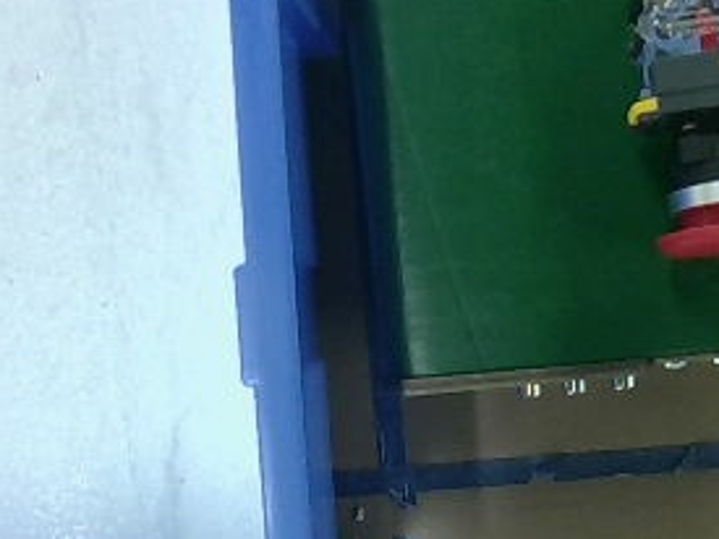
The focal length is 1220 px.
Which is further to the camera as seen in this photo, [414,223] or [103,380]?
[103,380]

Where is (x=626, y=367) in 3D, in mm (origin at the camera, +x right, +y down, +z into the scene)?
(84, 31, 378)

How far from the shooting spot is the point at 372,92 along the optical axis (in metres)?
0.386

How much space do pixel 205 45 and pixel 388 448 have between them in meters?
0.152

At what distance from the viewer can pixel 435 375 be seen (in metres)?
0.385

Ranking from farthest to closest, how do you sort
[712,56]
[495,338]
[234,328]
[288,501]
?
[234,328]
[495,338]
[712,56]
[288,501]

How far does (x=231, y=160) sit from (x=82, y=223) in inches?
2.19

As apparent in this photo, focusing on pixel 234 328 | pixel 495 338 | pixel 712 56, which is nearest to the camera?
pixel 712 56

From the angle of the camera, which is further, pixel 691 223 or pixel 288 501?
pixel 691 223

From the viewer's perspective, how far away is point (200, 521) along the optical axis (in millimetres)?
431

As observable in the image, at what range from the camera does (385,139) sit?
386 mm

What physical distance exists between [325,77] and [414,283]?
0.086 m

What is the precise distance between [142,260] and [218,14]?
0.283 feet

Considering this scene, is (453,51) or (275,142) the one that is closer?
(275,142)

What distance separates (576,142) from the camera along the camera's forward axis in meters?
0.378

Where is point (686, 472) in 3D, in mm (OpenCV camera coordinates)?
(118, 73, 429)

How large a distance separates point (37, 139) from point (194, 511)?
137mm

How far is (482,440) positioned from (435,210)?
97mm

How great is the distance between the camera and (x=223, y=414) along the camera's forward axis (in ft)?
1.409

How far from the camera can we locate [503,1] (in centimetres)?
37.9

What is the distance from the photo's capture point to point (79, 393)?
43.3cm

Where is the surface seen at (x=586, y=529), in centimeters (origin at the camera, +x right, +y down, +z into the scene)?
(8.3, 9.5, 43.4)

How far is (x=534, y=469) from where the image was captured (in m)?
0.435
